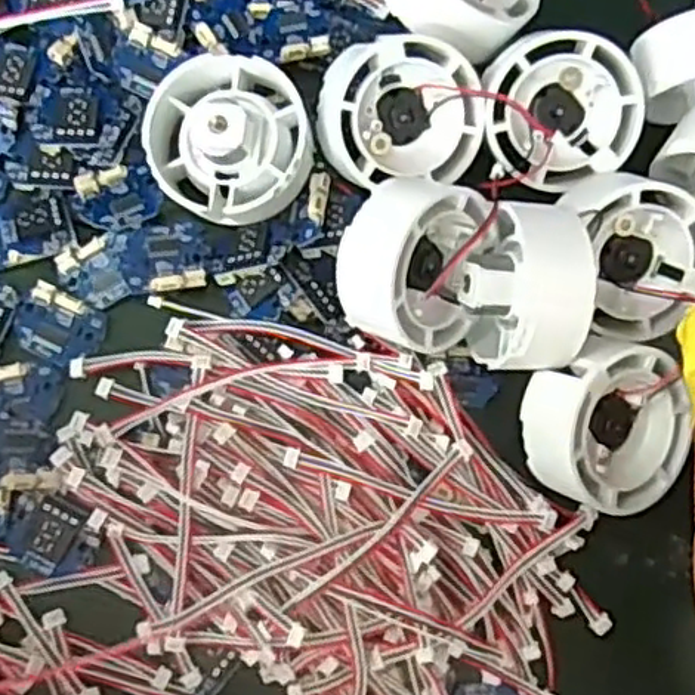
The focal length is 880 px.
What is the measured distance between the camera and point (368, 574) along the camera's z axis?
0.279 metres

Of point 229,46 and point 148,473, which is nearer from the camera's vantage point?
point 148,473

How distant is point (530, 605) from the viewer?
295 mm

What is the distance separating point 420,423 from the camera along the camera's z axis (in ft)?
0.946

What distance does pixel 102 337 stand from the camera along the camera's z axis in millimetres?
297

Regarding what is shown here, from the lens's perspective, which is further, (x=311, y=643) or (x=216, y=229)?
(x=216, y=229)

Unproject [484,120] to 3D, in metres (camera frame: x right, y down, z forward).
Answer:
(0.047, -0.078, 0.297)

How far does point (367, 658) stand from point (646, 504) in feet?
0.330

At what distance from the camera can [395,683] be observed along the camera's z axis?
28.1cm

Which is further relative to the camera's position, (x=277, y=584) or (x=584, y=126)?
(x=584, y=126)

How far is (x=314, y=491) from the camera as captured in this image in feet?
0.929

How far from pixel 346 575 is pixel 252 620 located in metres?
0.032

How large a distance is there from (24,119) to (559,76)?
0.185 metres

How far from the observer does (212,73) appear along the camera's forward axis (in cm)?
29.0

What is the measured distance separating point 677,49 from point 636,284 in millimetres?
81

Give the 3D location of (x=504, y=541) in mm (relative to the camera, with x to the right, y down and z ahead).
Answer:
(52, 64, 296)

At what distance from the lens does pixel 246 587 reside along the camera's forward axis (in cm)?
27.6

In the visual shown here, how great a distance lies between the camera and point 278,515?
28.2cm

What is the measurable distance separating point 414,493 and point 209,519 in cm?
6.4

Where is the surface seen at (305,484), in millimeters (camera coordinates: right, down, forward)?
(-13, 43, 283)

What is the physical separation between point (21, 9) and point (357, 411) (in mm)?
185
